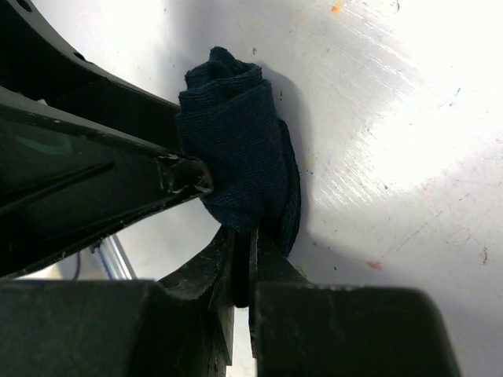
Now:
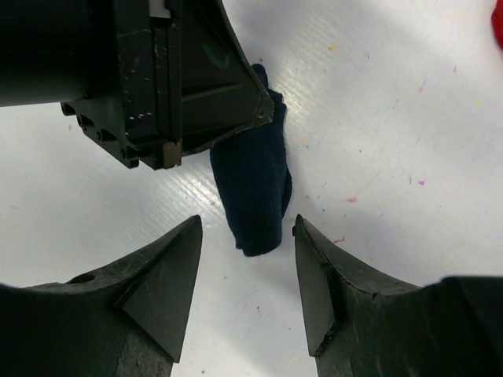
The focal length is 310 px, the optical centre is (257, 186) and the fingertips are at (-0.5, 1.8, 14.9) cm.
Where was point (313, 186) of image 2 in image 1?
[320, 231]
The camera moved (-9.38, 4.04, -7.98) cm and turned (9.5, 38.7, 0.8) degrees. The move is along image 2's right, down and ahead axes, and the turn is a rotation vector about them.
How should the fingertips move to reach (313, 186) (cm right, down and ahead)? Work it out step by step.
Match in image 1: (320, 231)
Lens distortion: small
With the camera's turn undone = (320, 231) rotated by (-9.5, -38.7, -0.8) degrees = (96, 296)
Disparity in x = 96 − 313 = -217 px
Pixels from centre = 96 − 257 = -161 px
Depth = (focal length × move right − pixels from centre × move ahead) ÷ disparity = (310 × (-9.38) − (-161) × (-7.98)) ÷ (-217) = (-2907.8 − 1284.78) ÷ (-217) = -4192.58 ÷ (-217) = 19.3 cm
Right of the camera = (x − centre x) × depth ÷ focal length = (313 − 257) × 19.3 ÷ 310 = 3.5 cm
Down from the camera = (y − centre y) × depth ÷ focal length = (186 − 186) × 19.3 ÷ 310 = 0.0 cm
Offset = (right, down, depth) − fingertips = (3.5, 0.0, 19.3) − (-0.5, 1.8, 14.9) = (4.0, -1.8, 4.4) cm
Between the fingers? no
